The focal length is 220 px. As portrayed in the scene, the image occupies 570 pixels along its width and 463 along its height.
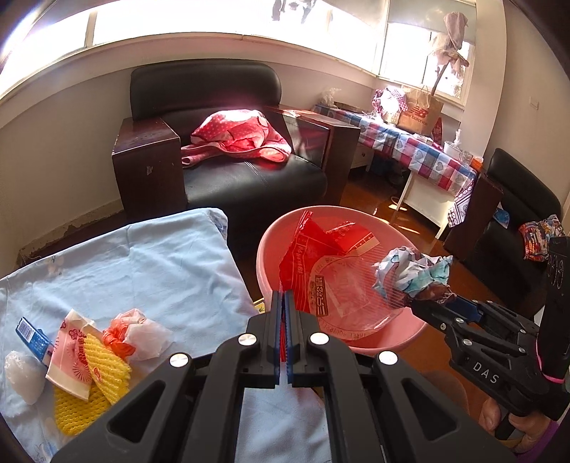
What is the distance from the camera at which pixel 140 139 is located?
17.69 inches

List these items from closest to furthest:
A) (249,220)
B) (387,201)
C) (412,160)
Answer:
1. (249,220)
2. (412,160)
3. (387,201)

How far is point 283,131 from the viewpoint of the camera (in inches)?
37.70

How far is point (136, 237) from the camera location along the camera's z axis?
26.6cm

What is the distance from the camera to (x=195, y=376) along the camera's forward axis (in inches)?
2.48

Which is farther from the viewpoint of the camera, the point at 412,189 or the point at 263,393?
the point at 412,189

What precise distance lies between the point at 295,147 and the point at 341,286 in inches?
35.73

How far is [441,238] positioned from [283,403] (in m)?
1.510

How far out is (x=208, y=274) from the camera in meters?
0.239

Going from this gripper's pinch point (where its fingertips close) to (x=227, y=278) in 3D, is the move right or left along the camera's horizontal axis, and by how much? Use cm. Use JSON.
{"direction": "left", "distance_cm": 6.1}

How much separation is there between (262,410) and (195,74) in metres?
1.160

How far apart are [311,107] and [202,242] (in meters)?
1.679

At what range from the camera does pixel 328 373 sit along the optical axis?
0.062 meters

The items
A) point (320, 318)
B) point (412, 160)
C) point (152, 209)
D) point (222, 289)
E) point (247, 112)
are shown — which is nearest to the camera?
point (320, 318)

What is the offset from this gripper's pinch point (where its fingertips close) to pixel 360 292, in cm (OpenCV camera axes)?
(6.0, 0.4, 2.7)

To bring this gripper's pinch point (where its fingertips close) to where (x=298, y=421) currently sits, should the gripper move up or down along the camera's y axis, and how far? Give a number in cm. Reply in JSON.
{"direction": "down", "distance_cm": 11.1}

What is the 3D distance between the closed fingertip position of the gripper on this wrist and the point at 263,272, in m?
0.084

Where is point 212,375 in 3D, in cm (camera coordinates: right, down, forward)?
(-2.2, 4.2, 5.8)

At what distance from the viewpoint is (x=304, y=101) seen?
1437mm

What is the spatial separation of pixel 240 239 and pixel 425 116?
1.575m

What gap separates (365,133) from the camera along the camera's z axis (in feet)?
4.291

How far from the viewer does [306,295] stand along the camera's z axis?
0.136 m

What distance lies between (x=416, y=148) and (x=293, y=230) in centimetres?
125.0

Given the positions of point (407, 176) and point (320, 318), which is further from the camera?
point (407, 176)

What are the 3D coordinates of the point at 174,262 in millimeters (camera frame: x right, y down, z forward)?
(-137, 26, 255)

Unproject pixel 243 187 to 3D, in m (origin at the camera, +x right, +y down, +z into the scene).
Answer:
(-0.124, -0.171, 0.675)

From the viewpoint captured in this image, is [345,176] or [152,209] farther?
[345,176]
